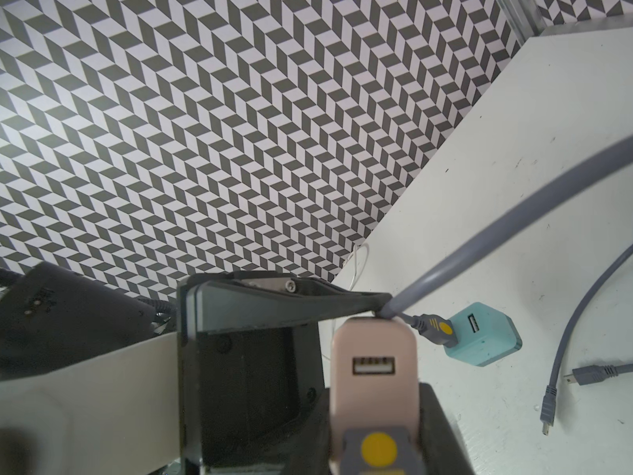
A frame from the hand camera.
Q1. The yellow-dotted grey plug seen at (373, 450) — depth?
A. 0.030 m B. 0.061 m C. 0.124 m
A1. B.

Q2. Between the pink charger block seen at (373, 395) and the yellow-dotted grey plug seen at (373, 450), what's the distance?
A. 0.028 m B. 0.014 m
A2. B.

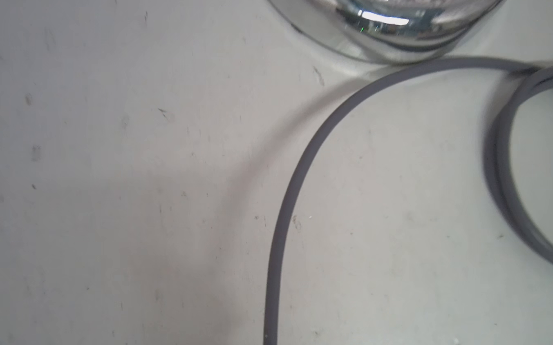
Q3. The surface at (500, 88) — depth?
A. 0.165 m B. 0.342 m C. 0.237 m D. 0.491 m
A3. A.

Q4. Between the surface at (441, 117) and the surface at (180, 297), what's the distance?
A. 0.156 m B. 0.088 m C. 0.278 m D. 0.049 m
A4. A.

